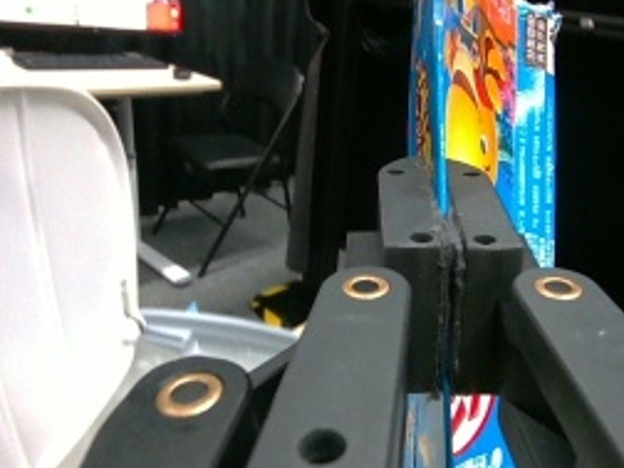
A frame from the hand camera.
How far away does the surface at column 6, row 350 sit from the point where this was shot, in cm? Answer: 22.0
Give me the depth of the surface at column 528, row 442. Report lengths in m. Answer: 0.076
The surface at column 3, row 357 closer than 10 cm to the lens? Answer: No.
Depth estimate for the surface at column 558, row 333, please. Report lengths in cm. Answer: 6.5
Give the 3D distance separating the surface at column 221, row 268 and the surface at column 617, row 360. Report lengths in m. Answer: 2.161
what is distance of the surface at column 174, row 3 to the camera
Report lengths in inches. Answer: 80.8
